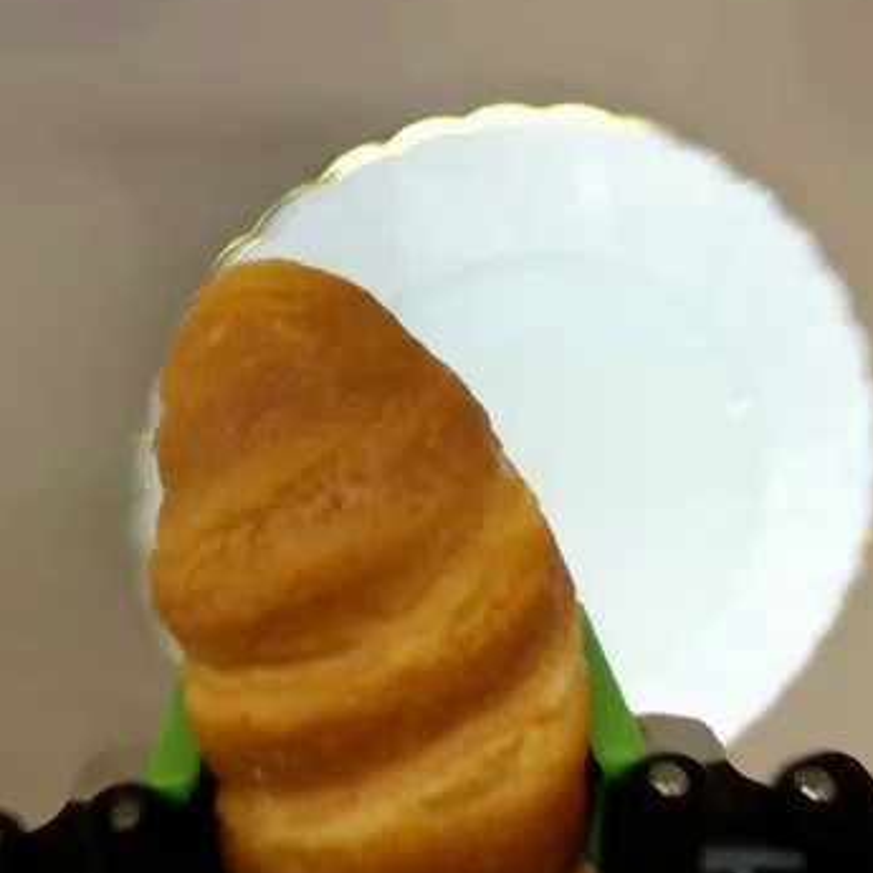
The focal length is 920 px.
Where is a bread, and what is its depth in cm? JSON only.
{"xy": [363, 590], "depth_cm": 9.6}
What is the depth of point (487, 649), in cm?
9.8
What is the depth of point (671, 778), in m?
0.095
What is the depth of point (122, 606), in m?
0.273
